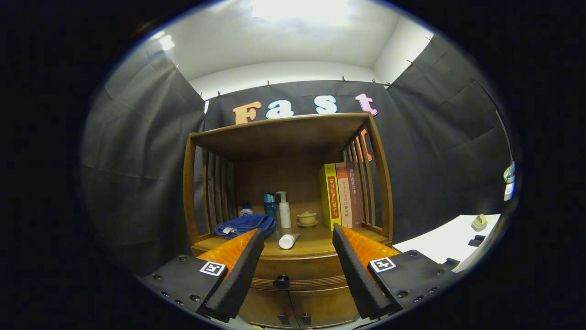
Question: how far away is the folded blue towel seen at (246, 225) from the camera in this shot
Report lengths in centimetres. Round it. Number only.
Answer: 46

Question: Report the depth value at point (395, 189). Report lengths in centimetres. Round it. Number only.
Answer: 101

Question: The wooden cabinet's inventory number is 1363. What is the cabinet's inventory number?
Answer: The wooden cabinet's inventory number is 1363.

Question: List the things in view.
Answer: A wooden cabinet, books, a white pump bottle, a dark blue bottle, a blue cloth, a white tube, a small lidded pot, colourful letters, dark curtains and gripper fingers.

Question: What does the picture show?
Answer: A fisheye view shows a two-fingered gripper in front of a wooden cabinet holding books, bottles and a blue cloth, with dark curtains and colourful letters behind it.

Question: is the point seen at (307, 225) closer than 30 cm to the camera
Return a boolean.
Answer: false

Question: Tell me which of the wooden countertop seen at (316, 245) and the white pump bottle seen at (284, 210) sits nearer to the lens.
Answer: wooden countertop

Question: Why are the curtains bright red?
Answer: They aren't red; they're dark grey or black.

